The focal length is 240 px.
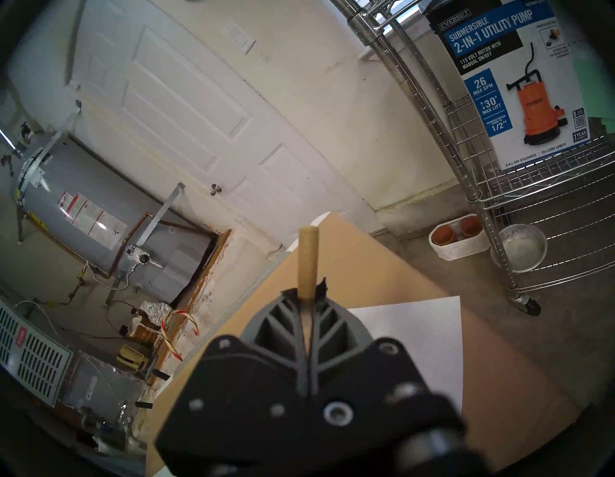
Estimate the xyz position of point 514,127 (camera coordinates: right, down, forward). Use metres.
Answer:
(0.357, -0.180, 0.329)

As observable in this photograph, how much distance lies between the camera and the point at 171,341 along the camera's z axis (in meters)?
1.283

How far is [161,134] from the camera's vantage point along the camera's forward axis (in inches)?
49.59

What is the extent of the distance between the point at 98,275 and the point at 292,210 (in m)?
1.666

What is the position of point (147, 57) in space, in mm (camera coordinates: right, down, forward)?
(-721, -806, 886)

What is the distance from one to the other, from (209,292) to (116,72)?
4.555 ft

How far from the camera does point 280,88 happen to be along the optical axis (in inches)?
34.18

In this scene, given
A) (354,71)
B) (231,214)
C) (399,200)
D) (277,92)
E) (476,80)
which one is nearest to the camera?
(476,80)

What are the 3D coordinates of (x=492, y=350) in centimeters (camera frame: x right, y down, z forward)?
(13.6, 8.5, 14.5)

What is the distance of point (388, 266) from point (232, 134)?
1.129 m

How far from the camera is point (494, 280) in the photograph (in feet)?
2.665

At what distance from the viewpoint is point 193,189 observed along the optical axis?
153.4cm

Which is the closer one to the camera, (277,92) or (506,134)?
(506,134)

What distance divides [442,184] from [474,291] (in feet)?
1.566

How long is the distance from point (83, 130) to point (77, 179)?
0.395 m

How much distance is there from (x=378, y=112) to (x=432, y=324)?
84.7 centimetres

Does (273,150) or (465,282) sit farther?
(273,150)

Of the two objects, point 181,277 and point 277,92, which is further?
point 181,277

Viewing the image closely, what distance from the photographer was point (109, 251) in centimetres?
134.5

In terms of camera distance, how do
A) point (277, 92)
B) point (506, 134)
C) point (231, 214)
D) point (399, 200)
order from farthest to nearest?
point (231, 214) → point (399, 200) → point (277, 92) → point (506, 134)

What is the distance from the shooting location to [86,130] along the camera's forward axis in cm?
131.0

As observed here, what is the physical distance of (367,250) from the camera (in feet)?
1.007

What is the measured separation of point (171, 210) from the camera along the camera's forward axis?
1803 millimetres
